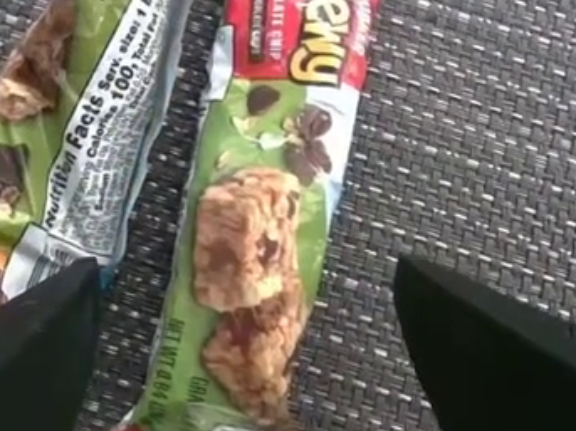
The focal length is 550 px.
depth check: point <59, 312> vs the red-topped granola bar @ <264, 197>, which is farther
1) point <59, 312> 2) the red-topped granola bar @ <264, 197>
2) the red-topped granola bar @ <264, 197>
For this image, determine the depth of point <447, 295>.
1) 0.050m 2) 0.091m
2) 0.091m
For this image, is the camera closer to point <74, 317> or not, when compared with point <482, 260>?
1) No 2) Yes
2) Yes
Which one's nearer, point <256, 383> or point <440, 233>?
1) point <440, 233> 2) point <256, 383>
2) point <256, 383>
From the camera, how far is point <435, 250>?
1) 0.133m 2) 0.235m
1) 0.133m
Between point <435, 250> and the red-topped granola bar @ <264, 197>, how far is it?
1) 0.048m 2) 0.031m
1) 0.048m
